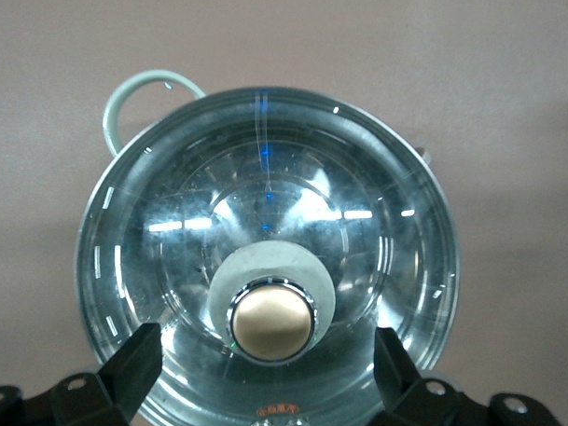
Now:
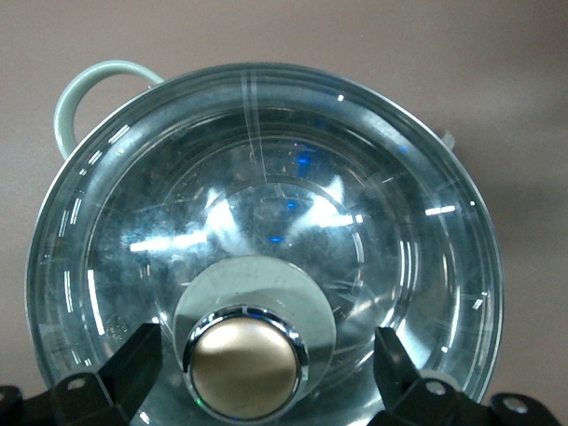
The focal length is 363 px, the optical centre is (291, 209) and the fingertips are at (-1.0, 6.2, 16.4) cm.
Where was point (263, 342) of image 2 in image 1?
[287, 304]
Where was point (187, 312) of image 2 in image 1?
[224, 281]
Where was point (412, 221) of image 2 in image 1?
[390, 218]
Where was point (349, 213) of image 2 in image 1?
[338, 208]
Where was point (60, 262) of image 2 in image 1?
[100, 239]
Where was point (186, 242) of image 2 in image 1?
[196, 225]
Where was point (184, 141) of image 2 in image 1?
[203, 142]
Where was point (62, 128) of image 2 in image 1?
[110, 124]
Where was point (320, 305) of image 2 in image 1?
[325, 281]
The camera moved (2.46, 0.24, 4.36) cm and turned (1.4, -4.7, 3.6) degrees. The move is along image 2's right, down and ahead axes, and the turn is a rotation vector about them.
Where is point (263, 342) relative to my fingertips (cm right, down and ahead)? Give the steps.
Same point in image 1: (287, 304)
Lens distortion: small
Without the rotation = (287, 304) rotated by (-1.4, 4.7, -3.6) degrees = (323, 313)
Disparity in x = 323 − 263 = 60 px
Pixels from centre = 323 − 291 = 32 px
Depth = (focal length × move right − pixels from centre × move ahead) / disparity = (363 × 2.46 − 32 × 4.36) / 60 = (892.98 − 139.52) / 60 = 753.46 / 60 = 12.6 cm
Right of the camera = (x − centre x) × depth / focal length = (263 − 291) × 12.6 / 363 = -1.0 cm
Down from the camera = (y − centre y) × depth / focal length = (342 − 209) × 12.6 / 363 = 4.6 cm
From the fingertips = (right, down, depth) − fingertips = (-1.0, 4.6, 12.6) − (-1.0, 6.2, 16.4) = (0.0, -1.6, -3.8) cm
Is that point where the fingertips would close? no
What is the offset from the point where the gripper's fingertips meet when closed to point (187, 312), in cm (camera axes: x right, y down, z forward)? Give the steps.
Same point in image 1: (224, 281)
Lens distortion: small
Without the rotation = (224, 281) rotated by (-1.4, 4.7, -3.6) degrees = (259, 293)
Disparity in x = 259 − 187 = 72 px
Pixels from centre = 259 − 291 = -32 px
Depth = (focal length × move right − pixels from centre × move ahead) / disparity = (363 × 2.46 − (-32) × 4.36) / 72 = (892.98 − (-139.52)) / 72 = 1032.5 / 72 = 14.3 cm
Right of the camera = (x − centre x) × depth / focal length = (187 − 291) × 14.3 / 363 = -4.1 cm
Down from the camera = (y − centre y) × depth / focal length = (312 − 209) × 14.3 / 363 = 4.1 cm
From the fingertips = (right, down, depth) − fingertips = (-4.1, 4.1, 14.3) − (-1.0, 6.2, 16.4) = (-3.1, -2.1, -2.1) cm
Is that point where the fingertips would close? no
